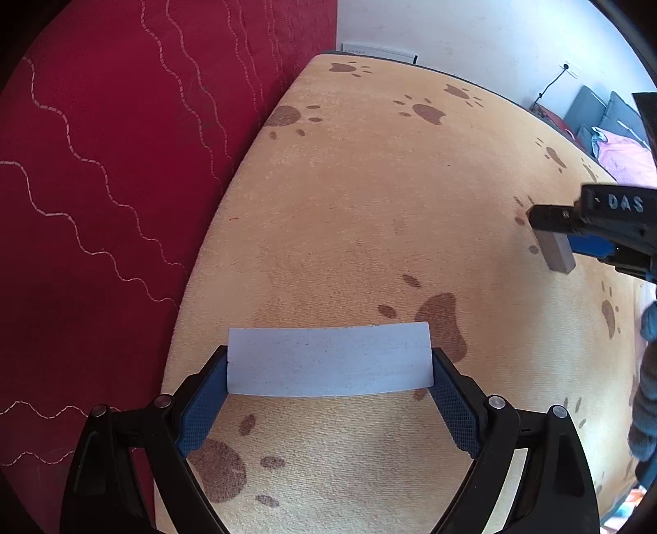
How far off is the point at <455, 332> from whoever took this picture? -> Approx. 0.138 metres
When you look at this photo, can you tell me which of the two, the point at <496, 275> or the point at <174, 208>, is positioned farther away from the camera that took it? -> The point at <496, 275>
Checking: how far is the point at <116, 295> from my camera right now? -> Approx. 0.092 metres
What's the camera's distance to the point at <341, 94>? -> Approx. 0.228 metres
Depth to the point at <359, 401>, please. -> Approx. 0.124 metres
